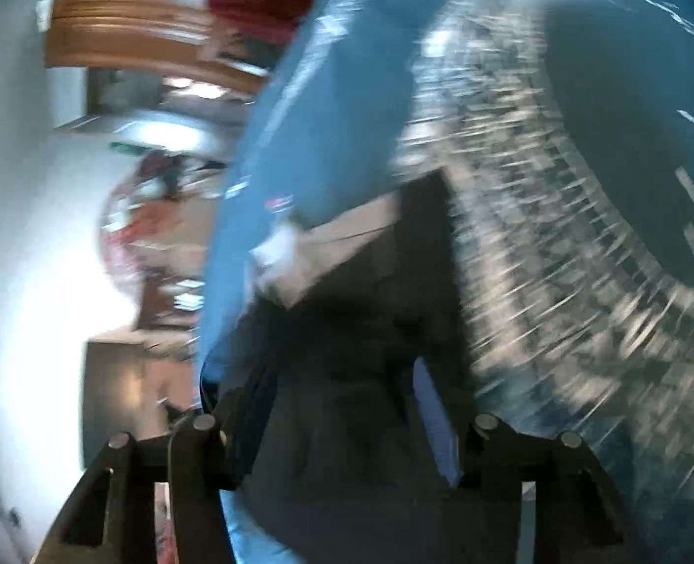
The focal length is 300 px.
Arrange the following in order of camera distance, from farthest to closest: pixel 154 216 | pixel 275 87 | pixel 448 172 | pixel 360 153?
pixel 154 216, pixel 275 87, pixel 360 153, pixel 448 172

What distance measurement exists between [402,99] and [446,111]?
48 mm

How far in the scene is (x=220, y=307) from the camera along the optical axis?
66.0cm

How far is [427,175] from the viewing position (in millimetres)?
149

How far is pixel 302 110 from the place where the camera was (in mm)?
384

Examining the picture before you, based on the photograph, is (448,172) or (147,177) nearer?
(448,172)

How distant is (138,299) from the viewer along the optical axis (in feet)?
5.538

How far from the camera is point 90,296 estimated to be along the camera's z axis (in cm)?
150.5

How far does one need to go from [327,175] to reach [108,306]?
2.043 metres

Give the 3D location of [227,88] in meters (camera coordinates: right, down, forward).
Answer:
(-0.754, -1.247, 1.546)

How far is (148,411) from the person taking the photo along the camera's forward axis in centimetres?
121.7

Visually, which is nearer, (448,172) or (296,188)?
(448,172)

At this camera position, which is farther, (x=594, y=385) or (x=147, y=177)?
(x=147, y=177)

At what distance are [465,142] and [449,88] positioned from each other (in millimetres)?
38

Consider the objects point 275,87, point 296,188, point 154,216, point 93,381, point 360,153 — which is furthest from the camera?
point 154,216

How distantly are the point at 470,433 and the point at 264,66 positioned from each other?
1.576 m

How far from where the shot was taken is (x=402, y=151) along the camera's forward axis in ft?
0.553

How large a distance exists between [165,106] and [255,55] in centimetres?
170.2

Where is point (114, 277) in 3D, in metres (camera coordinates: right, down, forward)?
(-1.596, -0.044, 1.649)

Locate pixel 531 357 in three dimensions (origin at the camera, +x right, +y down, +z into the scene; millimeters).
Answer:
(67, 27, 94)

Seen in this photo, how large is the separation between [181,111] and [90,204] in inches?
45.38

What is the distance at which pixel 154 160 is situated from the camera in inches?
74.56

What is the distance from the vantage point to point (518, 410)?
0.307ft
